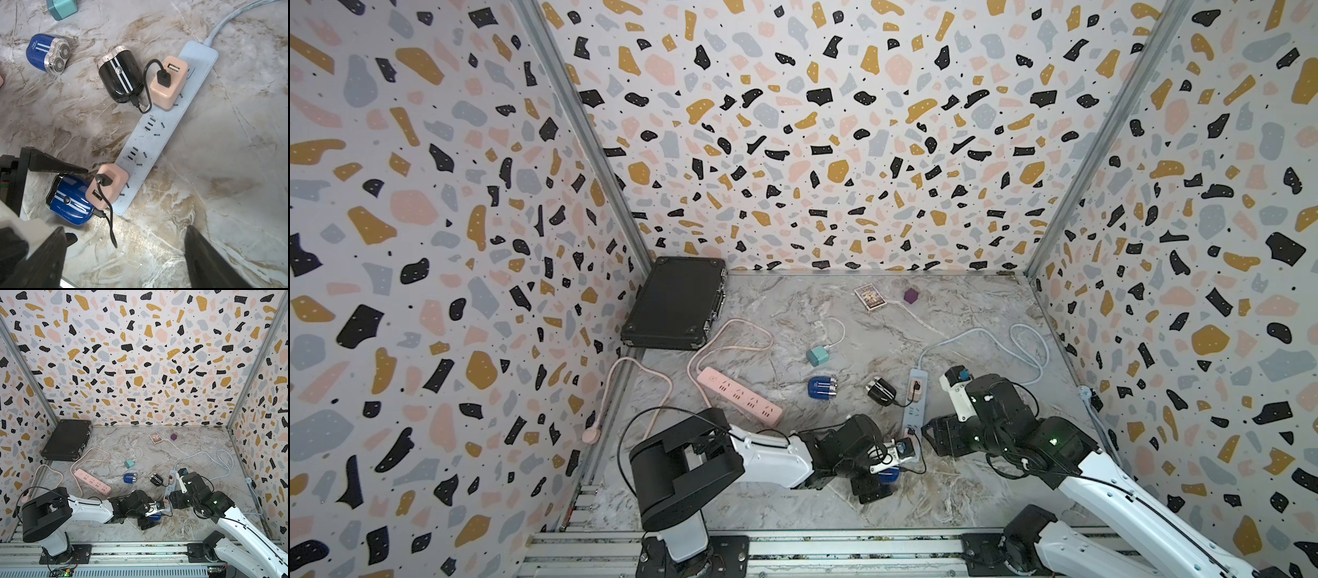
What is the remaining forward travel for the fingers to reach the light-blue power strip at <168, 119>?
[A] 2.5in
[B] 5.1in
B
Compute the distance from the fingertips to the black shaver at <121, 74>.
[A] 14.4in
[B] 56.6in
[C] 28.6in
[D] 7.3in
D
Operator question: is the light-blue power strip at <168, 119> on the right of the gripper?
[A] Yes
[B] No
A
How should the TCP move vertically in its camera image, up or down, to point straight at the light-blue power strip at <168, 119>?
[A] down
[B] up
B
